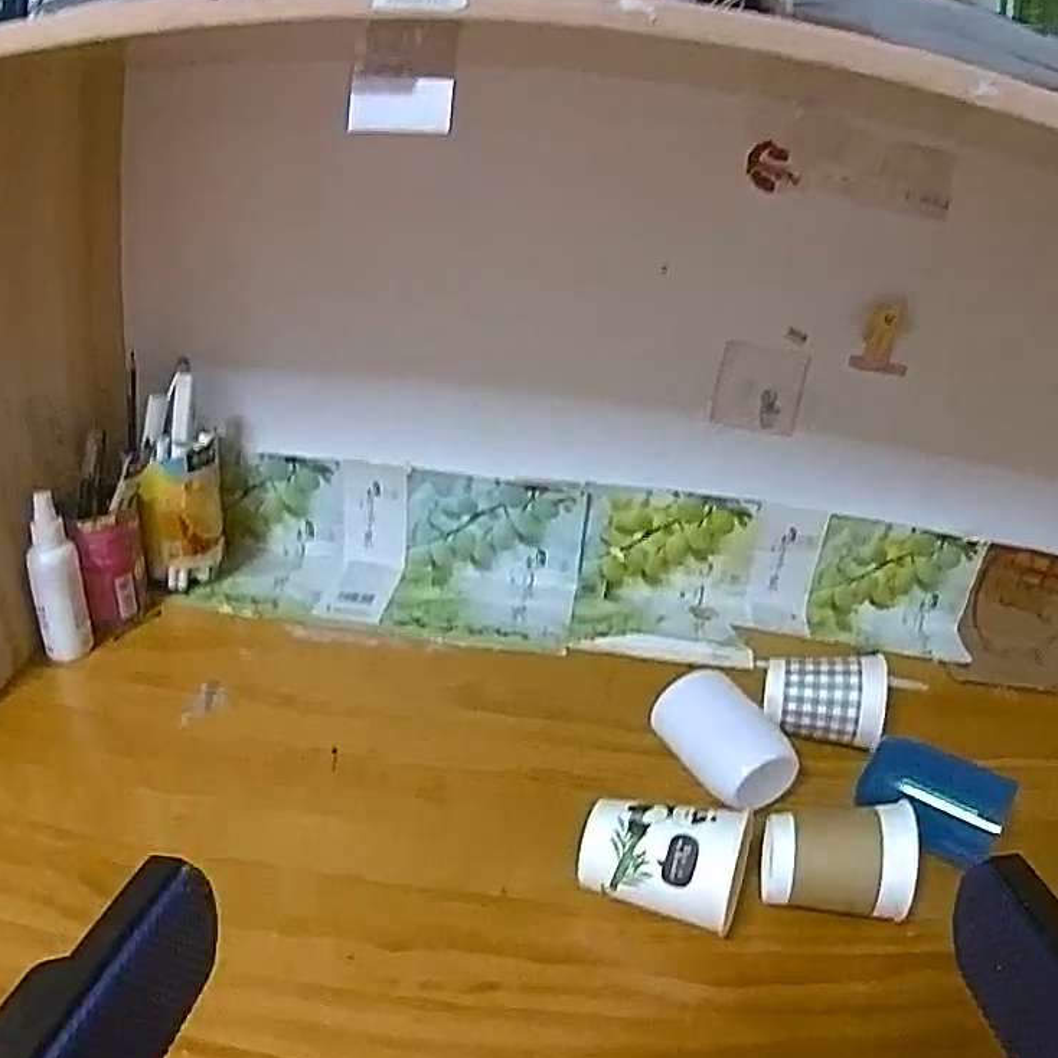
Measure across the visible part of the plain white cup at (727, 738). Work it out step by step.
Physical size ≈ 6.2 cm
Edge pixels: (691, 773), (760, 708)
Size in pixels = √((760 − 691)² + (773 − 708)²) = 95 px
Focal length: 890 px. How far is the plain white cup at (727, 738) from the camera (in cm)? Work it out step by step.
Depth = focal length × physical size ÷ size in pixels = 890 × 6.2 ÷ 95 = 58.1 cm
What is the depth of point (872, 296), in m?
0.640
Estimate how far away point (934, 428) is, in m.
0.690
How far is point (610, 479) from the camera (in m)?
0.733
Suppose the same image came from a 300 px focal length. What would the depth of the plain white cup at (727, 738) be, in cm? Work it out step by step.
Depth = focal length × physical size ÷ size in pixels = 300 × 6.2 ÷ 95 = 19.6 cm
